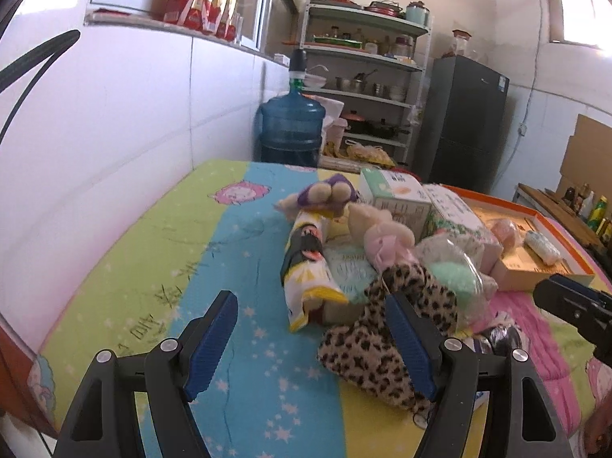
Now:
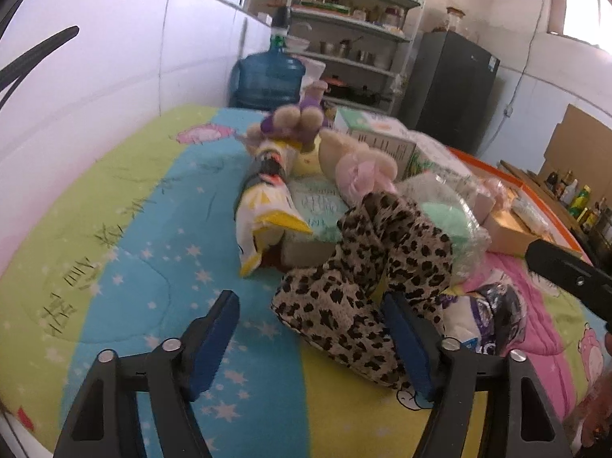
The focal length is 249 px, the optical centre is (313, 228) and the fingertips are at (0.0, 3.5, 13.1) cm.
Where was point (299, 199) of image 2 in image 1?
[335, 267]
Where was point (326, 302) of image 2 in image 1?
[358, 350]
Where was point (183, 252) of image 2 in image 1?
[240, 312]
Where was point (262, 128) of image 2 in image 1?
[298, 201]
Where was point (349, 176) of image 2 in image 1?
[375, 247]
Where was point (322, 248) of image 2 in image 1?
[354, 310]
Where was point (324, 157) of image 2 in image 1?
[353, 227]
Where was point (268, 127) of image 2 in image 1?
[304, 201]
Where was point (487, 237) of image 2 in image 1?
[494, 284]
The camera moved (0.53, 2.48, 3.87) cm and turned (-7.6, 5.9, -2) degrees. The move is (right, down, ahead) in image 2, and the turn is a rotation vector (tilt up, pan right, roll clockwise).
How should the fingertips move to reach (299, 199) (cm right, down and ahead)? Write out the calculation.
Same point in image 1: (335, 267)
Lens distortion: small
Corrected for the turn = (335, 267) rotated by (7.6, -5.9, 2) degrees = (308, 234)
Shift in y = 234 - 199 = 35 px
Pixels from centre = 234 - 228 = 6 px
Depth = (focal length * move down - pixels from centre * move ahead) / shift = (249 * 2.48 - 6 * 3.87) / 35 = (617.52 - 23.22) / 35 = 594.3 / 35 = 17.0 cm
Right of the camera = (x - centre x) * depth / focal length = (299 - 313) * 17.0 / 249 = -1.0 cm
Down from the camera = (y - centre y) * depth / focal length = (199 - 228) * 17.0 / 249 = -2.0 cm
Offset = (right, down, depth) - fingertips = (-1.0, -2.0, 17.0) - (0.0, 3.5, 13.1) = (-1.0, -5.5, 3.9) cm
Would closing now pinch that exact spot? no
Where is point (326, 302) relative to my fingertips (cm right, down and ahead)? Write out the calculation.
Same point in image 1: (358, 350)
Lens distortion: too large to triangulate
Depth: about 11.0 cm
Right of the camera = (x - centre x) * depth / focal length = (326 - 313) * 11.0 / 249 = 0.6 cm
Down from the camera = (y - centre y) * depth / focal length = (302 - 228) * 11.0 / 249 = 3.3 cm
Offset = (right, down, depth) - fingertips = (0.6, 3.3, 11.0) - (0.0, 3.5, 13.1) = (0.6, -0.2, -2.1) cm
Would closing now pinch that exact spot? yes
